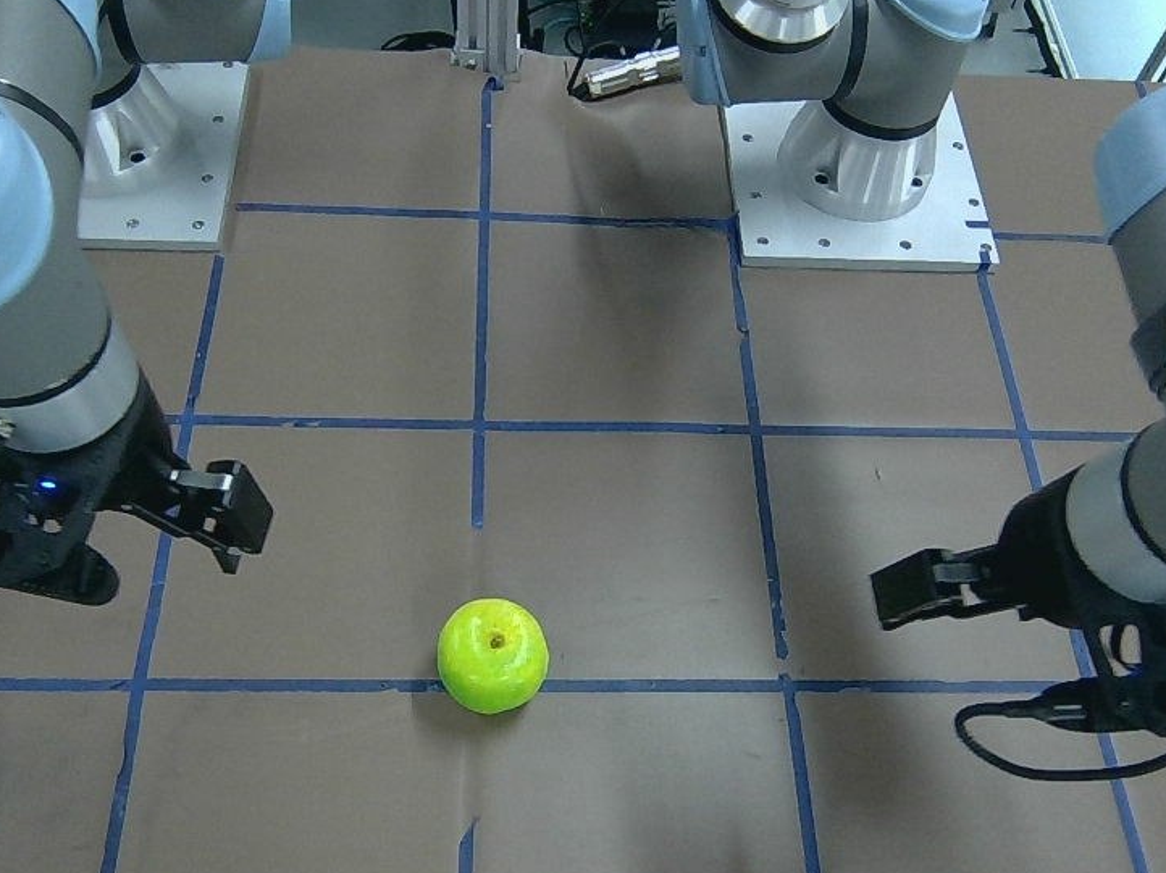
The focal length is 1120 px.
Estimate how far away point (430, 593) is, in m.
0.892
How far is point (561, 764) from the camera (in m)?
0.828
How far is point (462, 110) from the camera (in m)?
1.154
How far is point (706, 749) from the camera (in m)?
0.837
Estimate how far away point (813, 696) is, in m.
0.862
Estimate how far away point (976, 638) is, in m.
0.895
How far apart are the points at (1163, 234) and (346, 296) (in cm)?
73.9
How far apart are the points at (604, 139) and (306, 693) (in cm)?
64.3
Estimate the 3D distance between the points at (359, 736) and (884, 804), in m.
0.389
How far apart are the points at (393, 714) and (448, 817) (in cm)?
8.9
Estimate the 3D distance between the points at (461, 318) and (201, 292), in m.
0.241
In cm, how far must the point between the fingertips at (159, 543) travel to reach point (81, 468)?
17.4
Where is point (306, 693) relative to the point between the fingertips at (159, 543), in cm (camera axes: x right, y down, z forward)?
5.0, 11.6, 16.6
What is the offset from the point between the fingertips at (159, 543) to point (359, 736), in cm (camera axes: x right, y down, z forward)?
9.1, 14.6, 15.6
